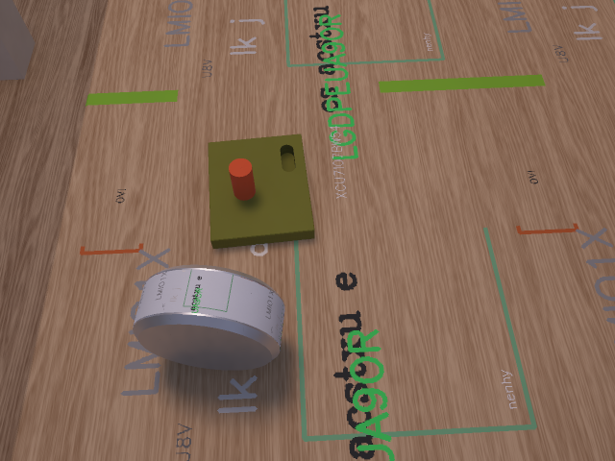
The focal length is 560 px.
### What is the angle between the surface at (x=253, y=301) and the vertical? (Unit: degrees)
48

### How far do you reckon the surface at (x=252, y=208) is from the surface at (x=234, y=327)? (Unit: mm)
134

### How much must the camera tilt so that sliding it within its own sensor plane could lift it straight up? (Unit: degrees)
59

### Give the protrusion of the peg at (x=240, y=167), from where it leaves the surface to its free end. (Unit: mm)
29

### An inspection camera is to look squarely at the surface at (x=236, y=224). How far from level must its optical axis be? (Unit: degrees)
90

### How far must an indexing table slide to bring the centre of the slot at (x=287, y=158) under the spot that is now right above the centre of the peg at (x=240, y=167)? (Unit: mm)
44

